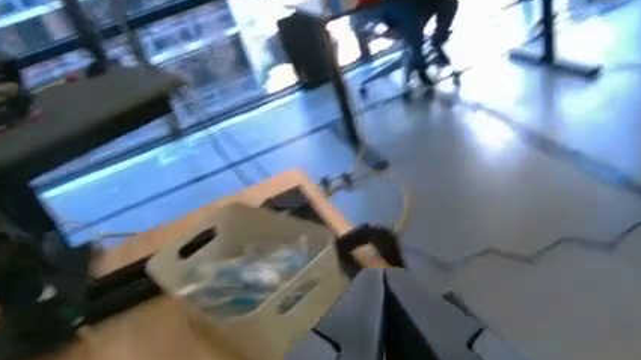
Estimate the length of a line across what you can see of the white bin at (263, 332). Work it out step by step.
True size ~ 14.9 cm
Edges: (201, 324), (301, 220)
Apparent size = sqrt((301 - 201)**2 + (324 - 220)**2) = 144 px
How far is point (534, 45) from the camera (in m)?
3.28
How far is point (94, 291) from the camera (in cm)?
64.4
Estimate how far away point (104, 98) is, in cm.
97.9
